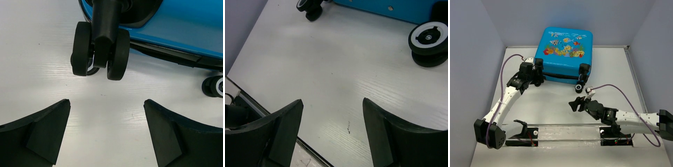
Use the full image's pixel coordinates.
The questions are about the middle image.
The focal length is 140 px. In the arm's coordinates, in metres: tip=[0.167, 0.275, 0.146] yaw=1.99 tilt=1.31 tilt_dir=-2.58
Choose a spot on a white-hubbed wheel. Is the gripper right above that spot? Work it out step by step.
White-hubbed wheel: pixel (428, 36)
Where the gripper would land: (366, 118)
Gap right in the picture ≈ 0.118 m
Gap up in the picture ≈ 0.101 m
Picture right, in the arm's axes = (cos(yaw), sin(yaw)) = (cos(1.99), sin(1.99)) = (-0.407, 0.913)
Picture up, in the arm's axes = (-sin(yaw), cos(yaw)) = (-0.913, -0.407)
Move = gap right × picture right + gap up × picture up = 0.118 × (-0.407, 0.913) + 0.101 × (-0.913, -0.407) = (-0.140, 0.067) m
Goal = tip + move = (0.167, 0.275) + (-0.140, 0.067) = (0.027, 0.342) m
Distance to move = √((-0.140)² + 0.067²) = 0.155 m
Lined up (within 0.02 m)? 0.155 ≥ 0.02, so no
